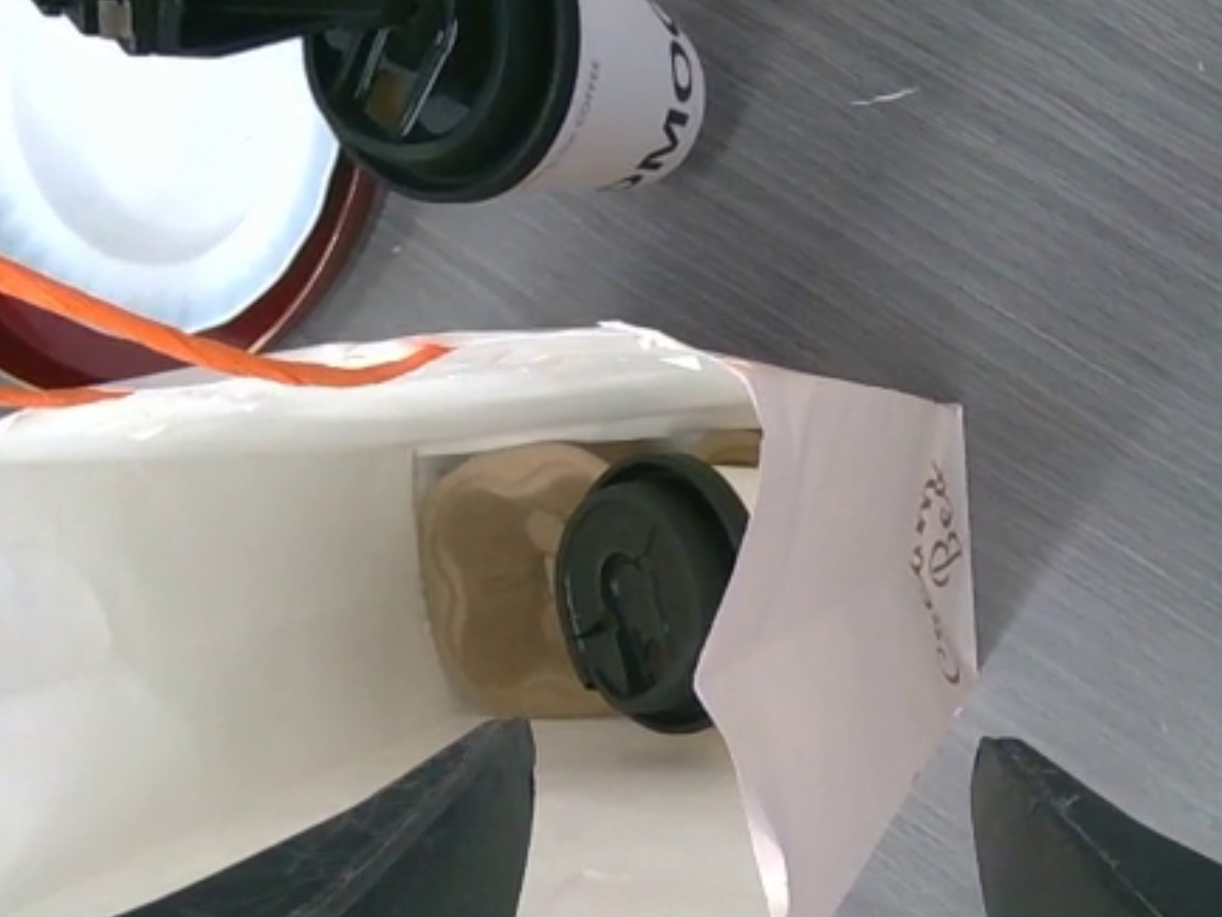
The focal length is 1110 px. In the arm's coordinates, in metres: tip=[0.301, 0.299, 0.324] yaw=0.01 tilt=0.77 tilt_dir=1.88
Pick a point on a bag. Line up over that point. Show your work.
Bag: at (159, 585)
Going straight down, the gripper lands at: (975, 554)
Error right in the image ≈ -0.204 m
Error up in the image ≈ 0.003 m
Image right, in the arm's axes = (cos(yaw), sin(yaw)) = (cos(0.01), sin(0.01)) = (1.000, 0.010)
Image up, in the arm's axes = (-sin(yaw), cos(yaw)) = (-0.010, 1.000)
Move = error right × image right + error up × image up = -0.204 × (1.000, 0.010) + 0.003 × (-0.010, 1.000) = (-0.204, 0.001) m
New position = tip + move = (0.301, 0.299) + (-0.204, 0.001) = (0.097, 0.300) m
Distance to move = √((-0.204)² + 0.001²) = 0.204 m
Lined up before moving (within 0.02 m)? 0.204 ≥ 0.02, so no
